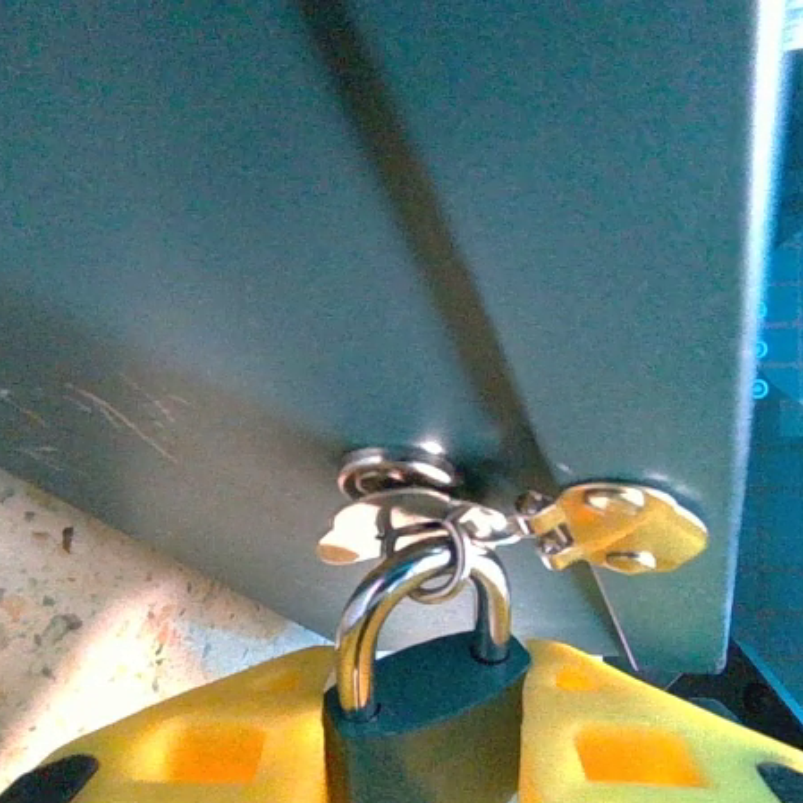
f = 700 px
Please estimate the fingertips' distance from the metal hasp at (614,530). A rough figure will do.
about 4 cm
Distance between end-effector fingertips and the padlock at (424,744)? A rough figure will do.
about 2 cm
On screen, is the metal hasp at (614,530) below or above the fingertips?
above
